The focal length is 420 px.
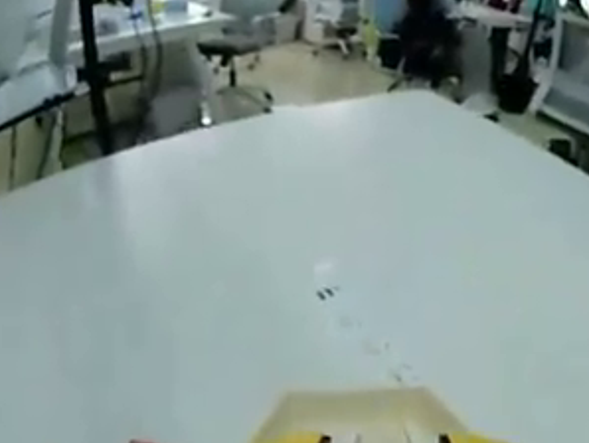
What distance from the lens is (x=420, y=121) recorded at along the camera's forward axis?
83.0 cm

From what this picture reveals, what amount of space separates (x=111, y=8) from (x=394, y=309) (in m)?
2.358

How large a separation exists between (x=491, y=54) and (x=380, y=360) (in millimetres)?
2165

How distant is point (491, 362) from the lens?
13.99 inches

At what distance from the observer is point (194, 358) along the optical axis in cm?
37.6

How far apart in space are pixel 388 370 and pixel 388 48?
2.236 m

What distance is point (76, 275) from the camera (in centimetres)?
46.9

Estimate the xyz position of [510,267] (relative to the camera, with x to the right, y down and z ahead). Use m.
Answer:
(0.263, 0.057, 0.463)

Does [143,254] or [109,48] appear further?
[109,48]

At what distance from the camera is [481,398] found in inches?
12.77

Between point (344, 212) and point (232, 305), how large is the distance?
0.212 metres

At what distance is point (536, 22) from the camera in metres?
2.923

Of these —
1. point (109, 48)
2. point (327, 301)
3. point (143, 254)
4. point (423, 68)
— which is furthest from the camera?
point (423, 68)

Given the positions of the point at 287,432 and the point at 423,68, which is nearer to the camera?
the point at 287,432

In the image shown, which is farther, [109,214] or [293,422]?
[109,214]

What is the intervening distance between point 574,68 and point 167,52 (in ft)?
7.415

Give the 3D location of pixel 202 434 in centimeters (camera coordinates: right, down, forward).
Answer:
(-8.4, 17.4, 31.4)

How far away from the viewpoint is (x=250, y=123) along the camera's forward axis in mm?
813

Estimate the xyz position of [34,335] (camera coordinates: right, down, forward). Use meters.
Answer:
(-0.300, 0.119, 0.395)

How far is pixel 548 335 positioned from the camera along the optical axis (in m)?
0.374

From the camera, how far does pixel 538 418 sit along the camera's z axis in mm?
298

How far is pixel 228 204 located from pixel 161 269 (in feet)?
0.478

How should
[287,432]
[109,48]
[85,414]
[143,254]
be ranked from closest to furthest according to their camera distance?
[287,432] < [85,414] < [143,254] < [109,48]
